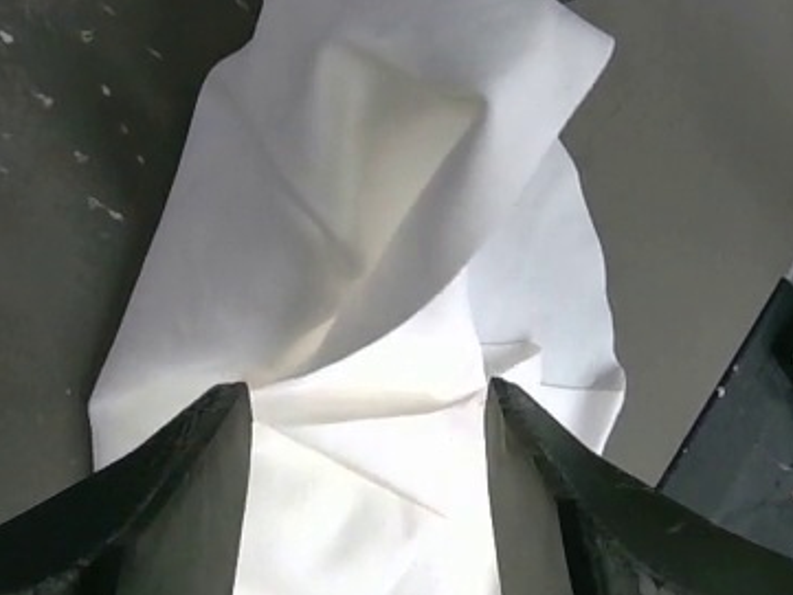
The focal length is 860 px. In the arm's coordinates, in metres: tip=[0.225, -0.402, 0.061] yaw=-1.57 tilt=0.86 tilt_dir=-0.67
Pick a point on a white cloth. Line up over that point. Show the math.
White cloth: pixel (374, 244)
Where the gripper would land: (246, 347)
Gap right in the picture ≈ -0.004 m
Gap up in the picture ≈ 0.030 m
Picture right, in the arm's axes = (cos(yaw), sin(yaw)) = (cos(-1.57), sin(-1.57)) = (0.001, -1.000)
Picture up, in the arm's axes = (-sin(yaw), cos(yaw)) = (1.000, 0.001)
Move = gap right × picture right + gap up × picture up = -0.004 × (0.001, -1.000) + 0.030 × (1.000, 0.001) = (0.030, 0.004) m
New position = tip + move = (0.225, -0.402) + (0.030, 0.004) = (0.255, -0.398) m
Length of the move = √(0.030² + 0.004²) = 0.030 m
Lined up to begin with (within 0.02 m)? 0.030 ≥ 0.02, so no
